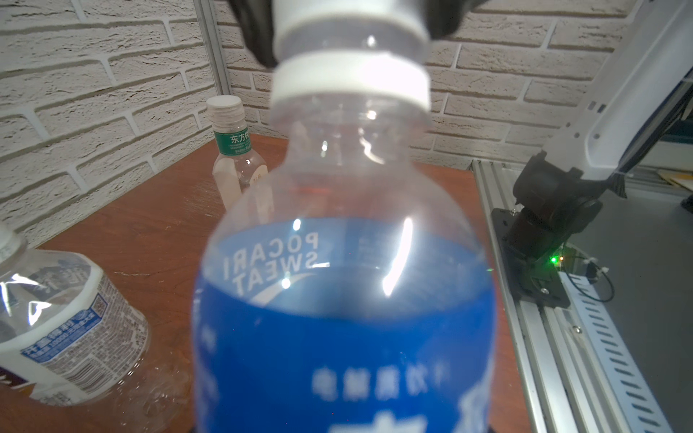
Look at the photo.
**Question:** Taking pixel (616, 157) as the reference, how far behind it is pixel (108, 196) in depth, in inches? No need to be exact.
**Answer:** 9 inches

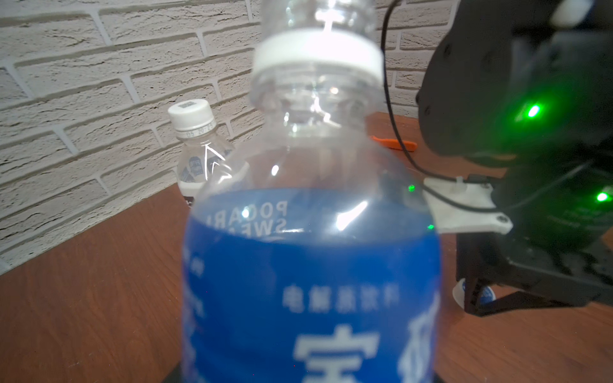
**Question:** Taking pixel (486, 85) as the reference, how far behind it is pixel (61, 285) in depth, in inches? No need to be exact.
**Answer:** 10 inches

